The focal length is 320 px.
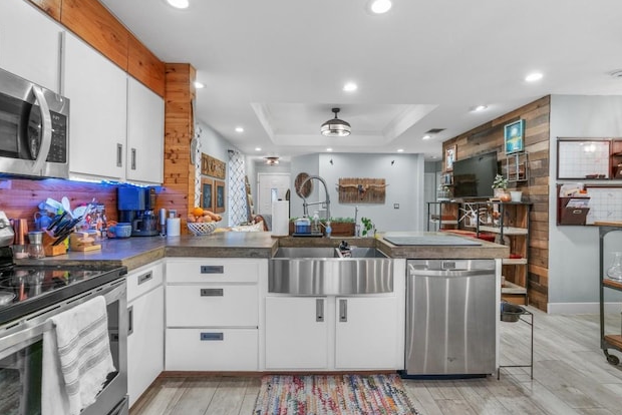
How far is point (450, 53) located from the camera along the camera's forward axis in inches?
104

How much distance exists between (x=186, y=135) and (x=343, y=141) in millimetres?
4535

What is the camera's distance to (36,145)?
144cm

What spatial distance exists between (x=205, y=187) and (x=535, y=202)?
4.51 m

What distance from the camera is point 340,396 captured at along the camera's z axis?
6.47 ft

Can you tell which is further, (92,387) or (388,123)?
(388,123)

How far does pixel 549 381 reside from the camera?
7.14 ft

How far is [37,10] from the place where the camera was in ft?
4.92

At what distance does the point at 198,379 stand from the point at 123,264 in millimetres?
1045

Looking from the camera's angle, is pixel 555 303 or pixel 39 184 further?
pixel 555 303

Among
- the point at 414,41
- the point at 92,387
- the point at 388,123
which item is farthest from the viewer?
the point at 388,123

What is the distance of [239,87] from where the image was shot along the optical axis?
342 cm

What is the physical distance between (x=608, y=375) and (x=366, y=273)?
1926 mm

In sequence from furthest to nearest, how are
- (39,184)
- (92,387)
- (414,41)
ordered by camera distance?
(414,41) > (39,184) > (92,387)

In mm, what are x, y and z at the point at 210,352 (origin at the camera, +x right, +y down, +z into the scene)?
(-663, 952, 2091)

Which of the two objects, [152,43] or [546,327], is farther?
[546,327]

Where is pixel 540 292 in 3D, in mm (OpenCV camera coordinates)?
(2691, 994, 3730)

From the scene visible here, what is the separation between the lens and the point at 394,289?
6.97 ft

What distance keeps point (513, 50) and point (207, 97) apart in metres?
3.10

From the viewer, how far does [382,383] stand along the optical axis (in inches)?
83.1

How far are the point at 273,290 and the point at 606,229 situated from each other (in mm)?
2588

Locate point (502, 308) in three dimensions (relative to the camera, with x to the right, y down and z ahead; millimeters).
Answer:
(1343, 708, 2234)

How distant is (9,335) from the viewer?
96 cm
